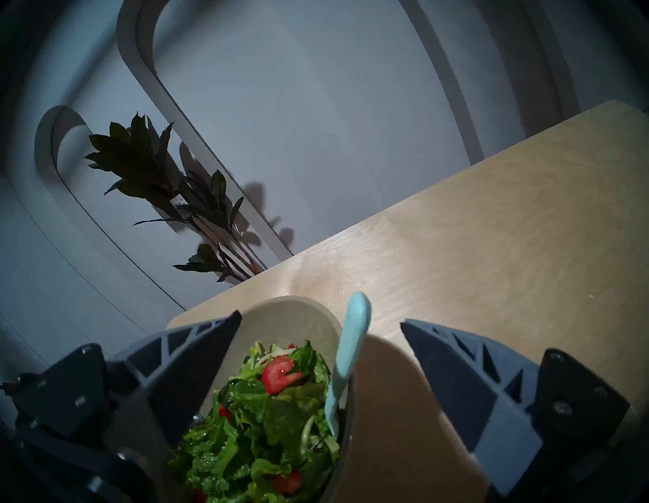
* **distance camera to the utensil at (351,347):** 113 millimeters.
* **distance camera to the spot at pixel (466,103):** 1251 millimeters.
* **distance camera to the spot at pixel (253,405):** 169 millimeters.
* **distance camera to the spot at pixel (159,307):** 2076 millimeters.
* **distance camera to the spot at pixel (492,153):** 1382 millimeters.
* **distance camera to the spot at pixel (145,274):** 2066 millimeters.
